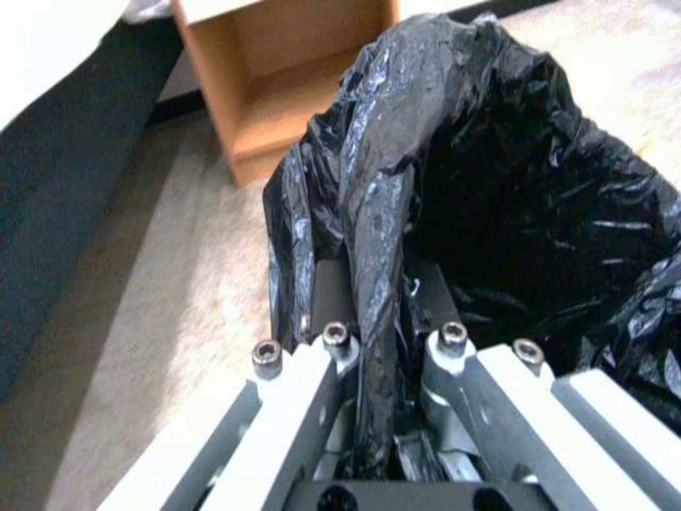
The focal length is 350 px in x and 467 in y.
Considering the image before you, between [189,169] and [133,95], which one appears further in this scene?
[189,169]

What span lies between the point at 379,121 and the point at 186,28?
0.65 meters

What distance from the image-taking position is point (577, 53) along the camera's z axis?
0.82 meters

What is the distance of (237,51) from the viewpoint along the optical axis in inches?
34.33

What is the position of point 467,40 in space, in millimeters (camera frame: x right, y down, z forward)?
(46, -57, 123)

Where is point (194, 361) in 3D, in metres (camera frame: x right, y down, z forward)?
(-0.230, 0.130, 0.559)

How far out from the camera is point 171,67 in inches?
29.93

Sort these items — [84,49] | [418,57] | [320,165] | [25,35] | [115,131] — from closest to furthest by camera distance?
[418,57] < [320,165] < [25,35] < [84,49] < [115,131]

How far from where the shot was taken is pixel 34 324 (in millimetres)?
375

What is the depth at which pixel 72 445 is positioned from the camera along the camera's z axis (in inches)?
20.50

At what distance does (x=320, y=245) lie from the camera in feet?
0.44

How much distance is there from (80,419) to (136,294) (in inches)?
7.45

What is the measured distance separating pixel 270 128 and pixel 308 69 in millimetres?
218

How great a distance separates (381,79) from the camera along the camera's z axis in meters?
0.12

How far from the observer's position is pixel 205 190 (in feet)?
2.69

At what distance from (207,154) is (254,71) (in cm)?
22.0

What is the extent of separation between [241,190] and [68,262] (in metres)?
0.40

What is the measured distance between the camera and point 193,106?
1081 millimetres

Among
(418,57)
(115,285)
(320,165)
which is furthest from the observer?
(115,285)

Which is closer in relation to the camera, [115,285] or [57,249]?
[57,249]

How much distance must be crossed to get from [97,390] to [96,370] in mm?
34

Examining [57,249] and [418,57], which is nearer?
[418,57]

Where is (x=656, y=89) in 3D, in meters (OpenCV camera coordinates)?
(0.643, -0.248, 0.691)
